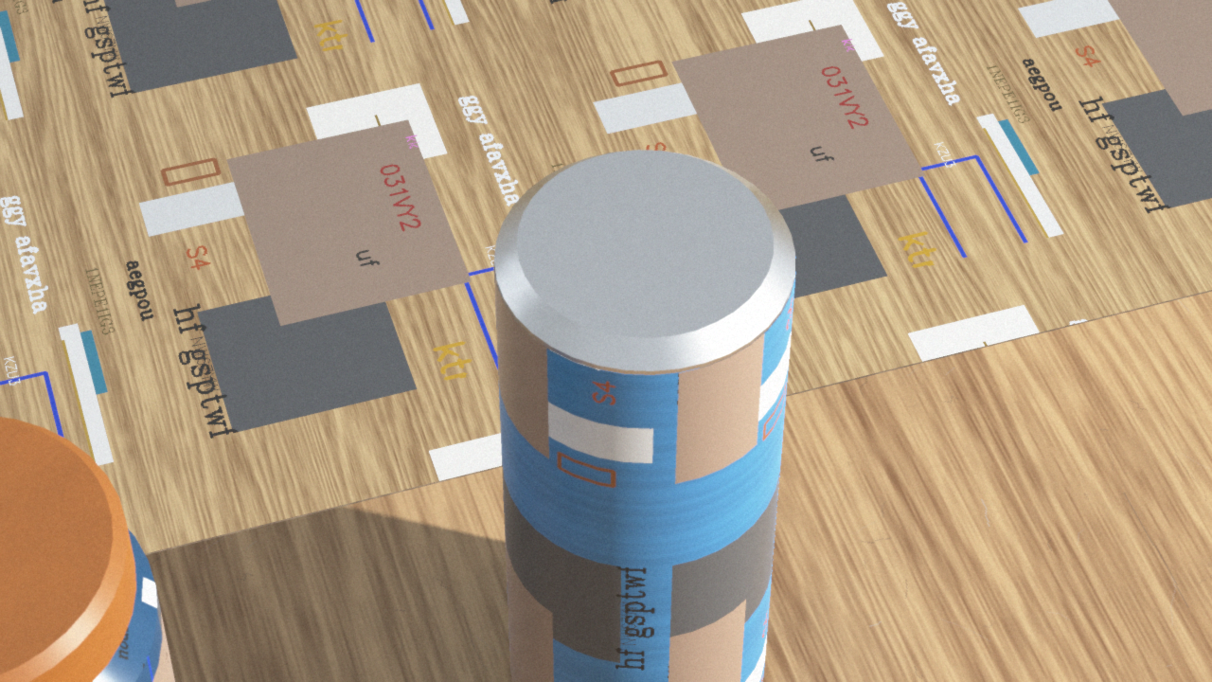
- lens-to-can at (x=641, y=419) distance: 480 millimeters
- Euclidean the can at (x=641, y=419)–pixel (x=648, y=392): 7 millimeters
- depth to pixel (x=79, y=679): 425 millimeters
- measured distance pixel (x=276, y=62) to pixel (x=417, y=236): 174 millimeters
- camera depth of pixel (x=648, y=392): 474 millimeters
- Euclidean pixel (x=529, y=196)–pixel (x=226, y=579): 150 millimeters
